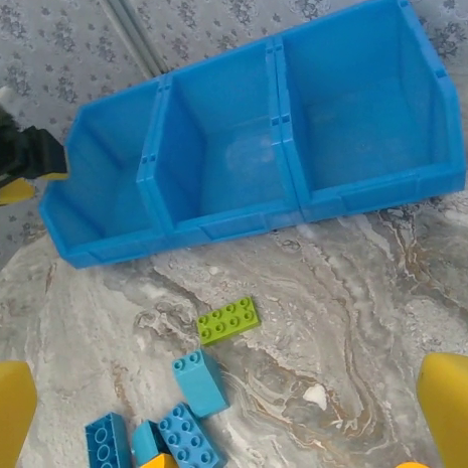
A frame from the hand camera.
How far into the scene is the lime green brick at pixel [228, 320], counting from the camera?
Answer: 400 mm.
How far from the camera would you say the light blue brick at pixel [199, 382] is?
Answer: 355 mm.
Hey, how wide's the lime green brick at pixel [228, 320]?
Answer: 32 mm.
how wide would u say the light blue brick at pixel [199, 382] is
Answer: 41 mm.
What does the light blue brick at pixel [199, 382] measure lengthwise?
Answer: 58 mm.
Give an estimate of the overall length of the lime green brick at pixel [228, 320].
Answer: 63 mm.
